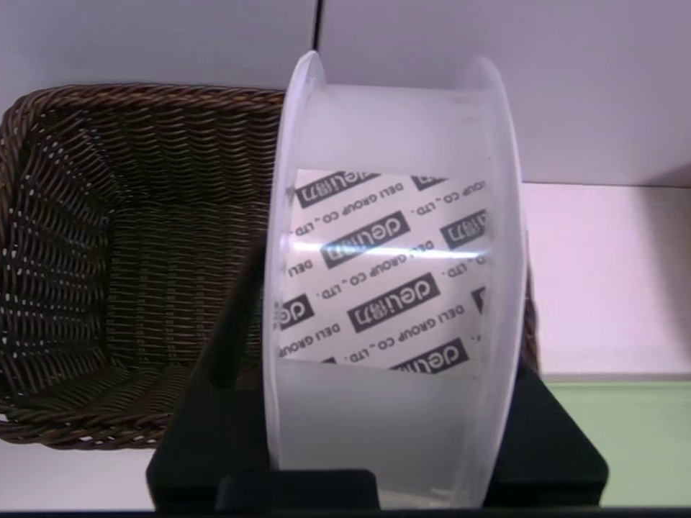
What's the distance to point (93, 239) from the camera position?
(A) 145 millimetres (B) 317 millimetres
(B)
Need depth of point (358, 60) from the camera.
(A) 194 millimetres (B) 381 millimetres (C) 272 millimetres (D) 138 millimetres
(C)
Point (312, 438) and point (93, 239): distance?
(A) 180 millimetres (B) 304 millimetres
(B)
Find the real distance, not the image one, between point (88, 124) and point (679, 168).
(A) 662 millimetres (B) 457 millimetres
(B)
Between point (127, 439) and point (479, 27), what's closest to the camera?
(A) point (127, 439) (B) point (479, 27)
(A)
What's the range from the camera to point (88, 124)?
(A) 56 millimetres (B) 96 millimetres (C) 163 millimetres (D) 279 millimetres
(D)
What's the range from the camera to point (679, 168)?
(A) 408 millimetres (B) 626 millimetres
(A)
